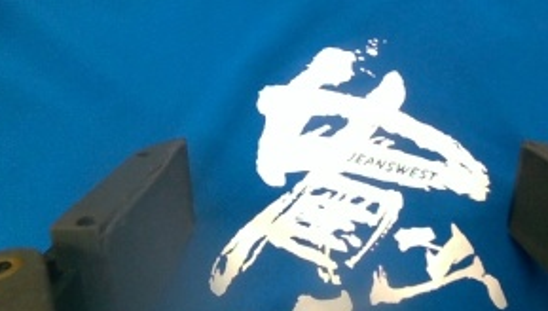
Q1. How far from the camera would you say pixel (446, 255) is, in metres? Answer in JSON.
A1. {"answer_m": 0.095}

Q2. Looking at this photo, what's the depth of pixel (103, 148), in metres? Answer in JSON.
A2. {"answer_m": 0.116}

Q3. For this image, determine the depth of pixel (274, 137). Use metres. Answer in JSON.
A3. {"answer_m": 0.112}

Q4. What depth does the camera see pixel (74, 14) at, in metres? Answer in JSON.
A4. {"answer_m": 0.138}

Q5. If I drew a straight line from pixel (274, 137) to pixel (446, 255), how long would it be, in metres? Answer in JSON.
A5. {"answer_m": 0.052}

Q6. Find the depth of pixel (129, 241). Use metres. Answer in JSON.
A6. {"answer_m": 0.063}

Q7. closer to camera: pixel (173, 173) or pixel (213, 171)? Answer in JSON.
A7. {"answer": "pixel (173, 173)"}

